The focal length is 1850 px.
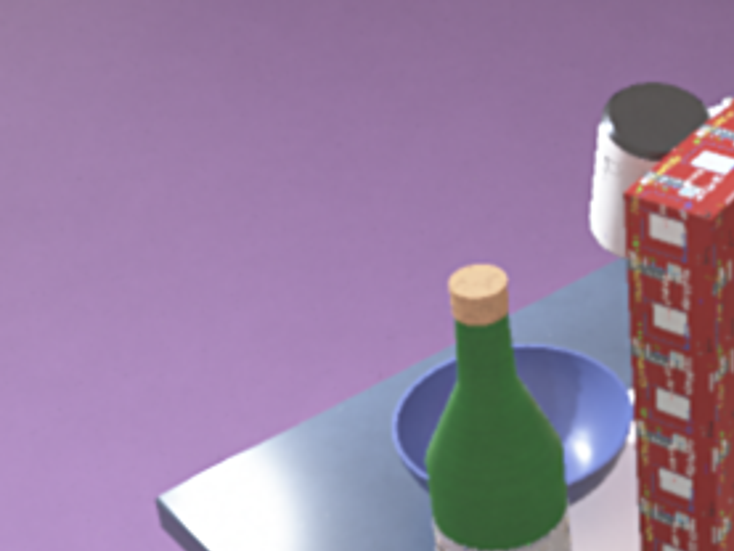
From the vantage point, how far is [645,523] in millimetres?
1121

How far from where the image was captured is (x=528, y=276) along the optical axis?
2960 millimetres

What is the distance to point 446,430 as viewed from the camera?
39.22 inches

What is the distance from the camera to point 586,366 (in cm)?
129.6

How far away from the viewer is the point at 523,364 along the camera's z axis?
1.320 metres

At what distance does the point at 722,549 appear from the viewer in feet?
3.595

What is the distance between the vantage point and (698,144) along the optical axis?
3.366 ft
